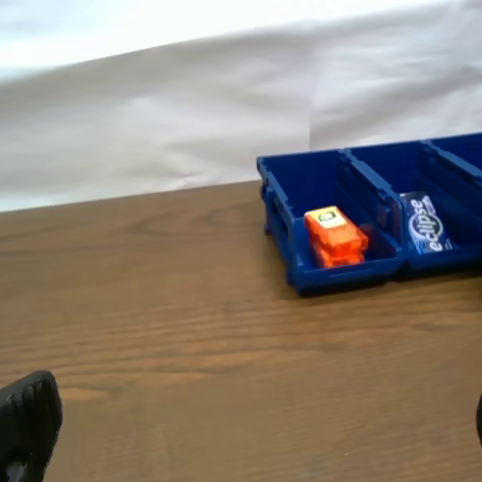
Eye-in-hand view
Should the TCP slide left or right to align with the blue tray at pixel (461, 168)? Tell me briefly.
Right!
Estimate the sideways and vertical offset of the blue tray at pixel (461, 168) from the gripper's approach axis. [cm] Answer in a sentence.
You'd move 17.8 cm to the right and 5.3 cm down.
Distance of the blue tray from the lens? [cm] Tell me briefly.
Close to 43.2 cm.
